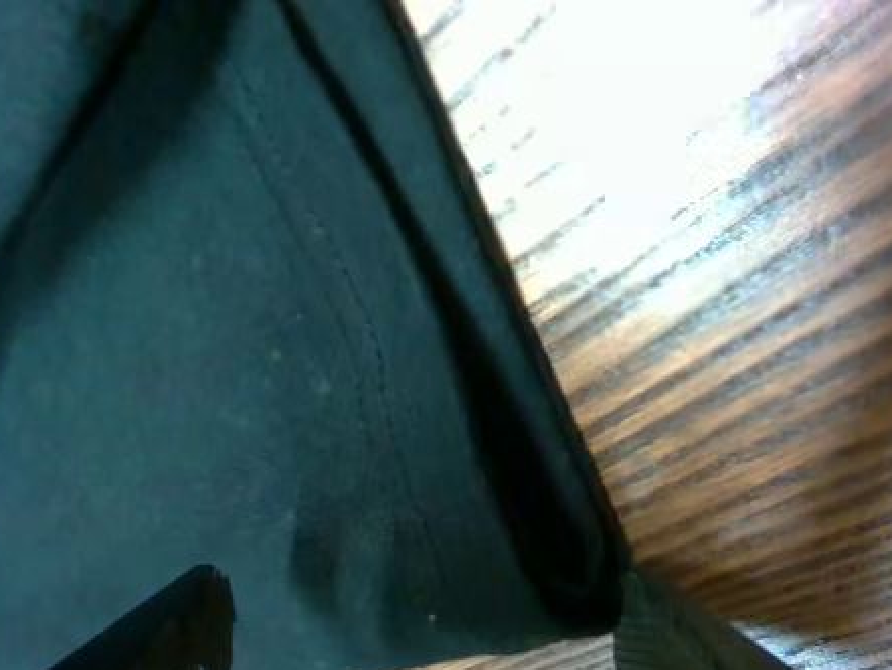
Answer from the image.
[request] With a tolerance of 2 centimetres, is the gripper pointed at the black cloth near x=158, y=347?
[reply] no
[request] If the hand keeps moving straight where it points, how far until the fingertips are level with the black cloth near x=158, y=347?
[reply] 4.5 centimetres
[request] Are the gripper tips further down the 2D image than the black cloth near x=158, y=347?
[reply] yes
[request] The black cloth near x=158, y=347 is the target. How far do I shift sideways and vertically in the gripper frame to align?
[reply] left 5.1 centimetres, then up 2.1 centimetres
